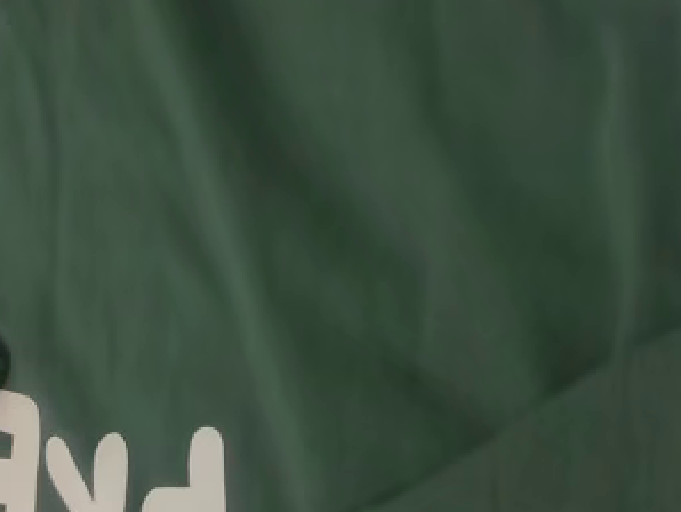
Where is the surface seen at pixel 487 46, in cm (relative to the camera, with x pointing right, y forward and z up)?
(3.2, 30.3, 4.6)

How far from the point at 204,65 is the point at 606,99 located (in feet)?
0.393

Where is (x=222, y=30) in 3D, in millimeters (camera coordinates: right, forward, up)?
(-30, 357, 58)

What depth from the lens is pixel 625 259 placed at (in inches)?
10.50

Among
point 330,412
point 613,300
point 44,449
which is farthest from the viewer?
point 44,449

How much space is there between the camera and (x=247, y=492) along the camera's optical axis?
13.04 inches

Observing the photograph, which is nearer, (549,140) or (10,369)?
(549,140)

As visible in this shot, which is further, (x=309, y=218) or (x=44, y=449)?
(x=44, y=449)

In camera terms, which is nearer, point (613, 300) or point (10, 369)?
point (613, 300)

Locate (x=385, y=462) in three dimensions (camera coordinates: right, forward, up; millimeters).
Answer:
(10, 302, -45)

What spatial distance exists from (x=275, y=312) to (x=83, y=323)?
0.076 m

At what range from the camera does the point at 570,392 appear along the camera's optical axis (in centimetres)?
26.9

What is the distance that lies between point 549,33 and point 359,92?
51mm

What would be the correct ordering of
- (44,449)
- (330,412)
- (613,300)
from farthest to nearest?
(44,449) > (330,412) > (613,300)

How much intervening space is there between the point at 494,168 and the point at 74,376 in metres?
0.145

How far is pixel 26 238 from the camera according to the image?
1.321 ft

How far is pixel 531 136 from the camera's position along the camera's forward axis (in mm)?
292

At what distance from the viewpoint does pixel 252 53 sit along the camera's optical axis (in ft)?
1.146

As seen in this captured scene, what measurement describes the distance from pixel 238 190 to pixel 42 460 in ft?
0.336

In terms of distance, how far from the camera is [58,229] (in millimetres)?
394

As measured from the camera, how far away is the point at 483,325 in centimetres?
29.1

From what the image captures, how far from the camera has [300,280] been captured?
1.068 feet

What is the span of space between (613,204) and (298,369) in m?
0.088
